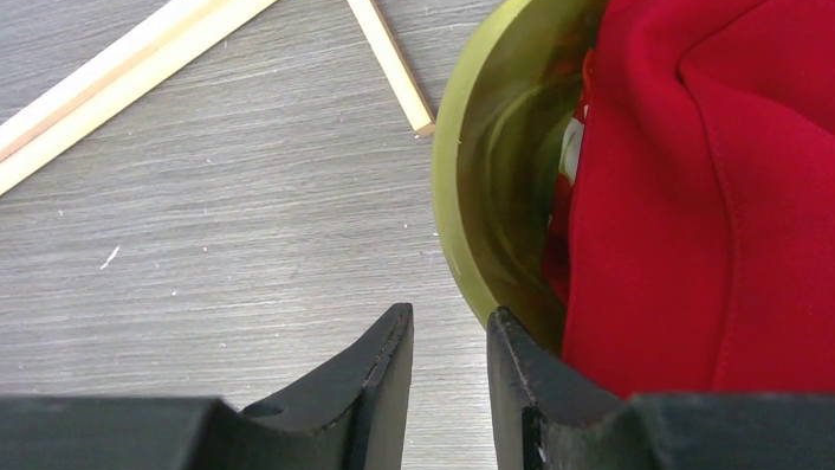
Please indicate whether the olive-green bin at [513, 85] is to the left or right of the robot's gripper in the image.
right
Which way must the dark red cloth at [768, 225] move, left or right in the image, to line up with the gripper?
left
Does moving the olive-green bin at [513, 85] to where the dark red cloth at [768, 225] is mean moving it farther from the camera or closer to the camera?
closer
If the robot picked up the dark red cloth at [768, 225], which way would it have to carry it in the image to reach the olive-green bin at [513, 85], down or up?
up
